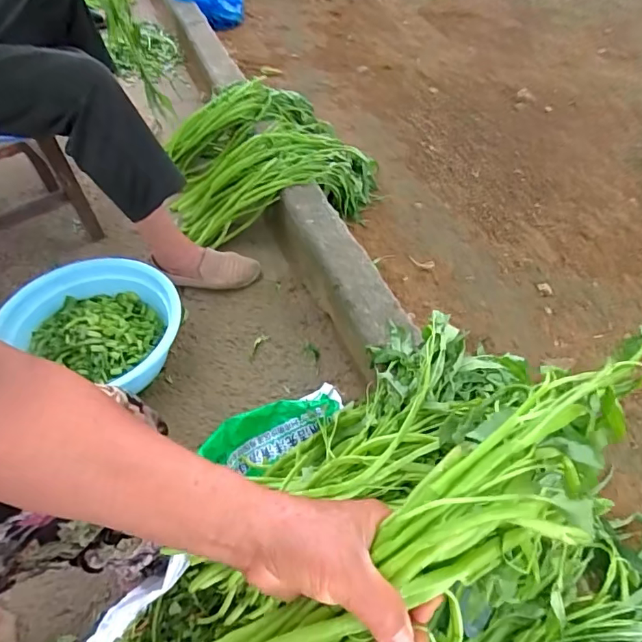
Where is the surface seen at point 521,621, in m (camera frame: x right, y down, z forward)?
(0.206, 0.307, 0.498)

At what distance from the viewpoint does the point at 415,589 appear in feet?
0.877

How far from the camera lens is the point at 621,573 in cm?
52.4

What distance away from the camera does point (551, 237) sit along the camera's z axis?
111.2 cm

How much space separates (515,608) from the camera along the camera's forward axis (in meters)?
0.502

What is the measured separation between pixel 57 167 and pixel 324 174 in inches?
21.09

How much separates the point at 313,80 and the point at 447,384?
1260mm

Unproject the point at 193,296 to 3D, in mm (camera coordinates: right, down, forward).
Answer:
(-266, -51, 1013)

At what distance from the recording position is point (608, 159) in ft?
4.459

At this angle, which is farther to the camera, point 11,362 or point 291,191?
point 291,191

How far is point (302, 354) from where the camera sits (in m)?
0.913

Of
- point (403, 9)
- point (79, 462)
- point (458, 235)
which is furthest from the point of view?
point (403, 9)

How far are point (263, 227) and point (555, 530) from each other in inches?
37.89

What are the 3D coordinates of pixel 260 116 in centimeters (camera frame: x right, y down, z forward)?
(-14.9, -50.4, 119.7)

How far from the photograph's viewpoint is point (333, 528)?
272 mm

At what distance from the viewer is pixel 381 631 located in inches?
9.96

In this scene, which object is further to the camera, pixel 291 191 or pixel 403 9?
pixel 403 9

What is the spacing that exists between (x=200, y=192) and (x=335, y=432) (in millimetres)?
692

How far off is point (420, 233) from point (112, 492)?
3.211 feet

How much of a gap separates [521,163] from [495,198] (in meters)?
0.237

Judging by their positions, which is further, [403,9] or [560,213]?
[403,9]

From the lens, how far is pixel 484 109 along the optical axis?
1.512m

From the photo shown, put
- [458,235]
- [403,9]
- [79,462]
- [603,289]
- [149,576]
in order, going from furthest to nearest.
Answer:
[403,9] > [458,235] > [603,289] > [149,576] > [79,462]
